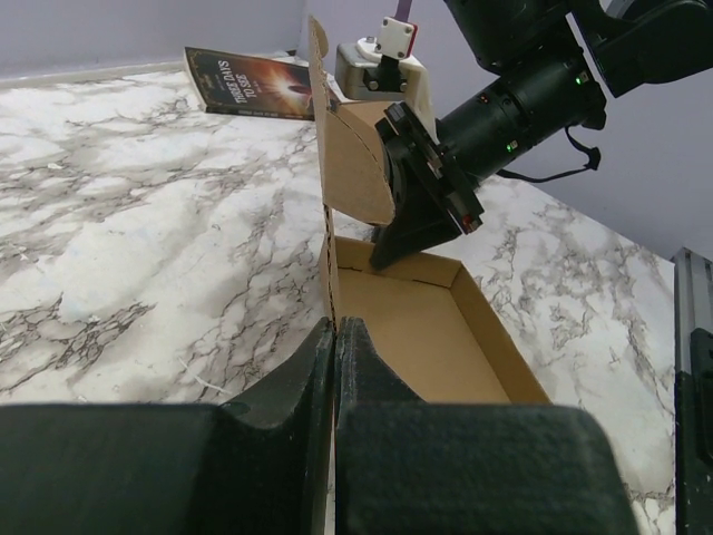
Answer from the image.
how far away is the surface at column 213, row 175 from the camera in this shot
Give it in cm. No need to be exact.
44 centimeters

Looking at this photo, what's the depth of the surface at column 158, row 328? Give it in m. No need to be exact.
0.29 meters

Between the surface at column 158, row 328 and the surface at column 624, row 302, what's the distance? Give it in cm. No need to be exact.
49 centimeters

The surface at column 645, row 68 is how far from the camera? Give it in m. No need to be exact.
0.27 meters

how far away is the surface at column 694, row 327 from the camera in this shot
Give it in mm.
505 millimeters

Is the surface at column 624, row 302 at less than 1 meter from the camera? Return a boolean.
true

